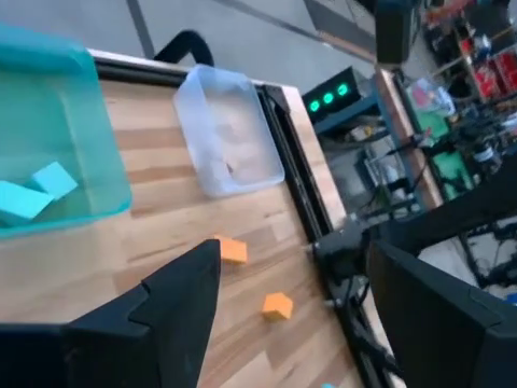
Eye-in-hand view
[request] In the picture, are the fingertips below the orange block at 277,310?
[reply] No.
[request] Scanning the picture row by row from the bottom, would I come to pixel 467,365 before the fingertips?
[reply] Yes.
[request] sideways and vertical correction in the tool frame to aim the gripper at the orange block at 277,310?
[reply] Right by 2 mm and down by 265 mm.
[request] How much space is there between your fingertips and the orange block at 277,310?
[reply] 411 mm.
